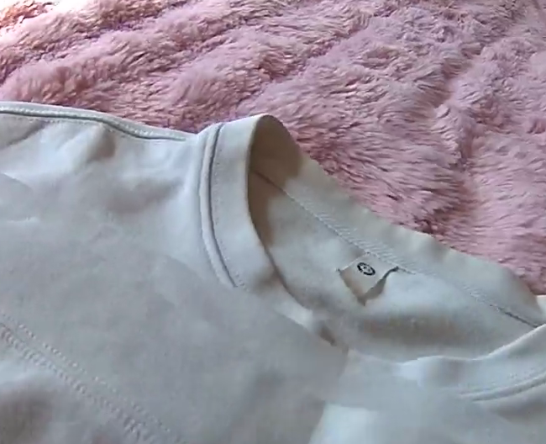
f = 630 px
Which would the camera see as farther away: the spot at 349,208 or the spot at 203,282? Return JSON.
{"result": "spot at 349,208"}
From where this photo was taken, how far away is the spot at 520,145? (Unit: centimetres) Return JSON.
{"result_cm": 38.8}
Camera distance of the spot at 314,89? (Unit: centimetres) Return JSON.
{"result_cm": 38.6}
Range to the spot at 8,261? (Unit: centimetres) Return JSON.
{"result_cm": 22.4}
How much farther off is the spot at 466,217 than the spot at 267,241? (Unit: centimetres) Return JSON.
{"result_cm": 5.5}
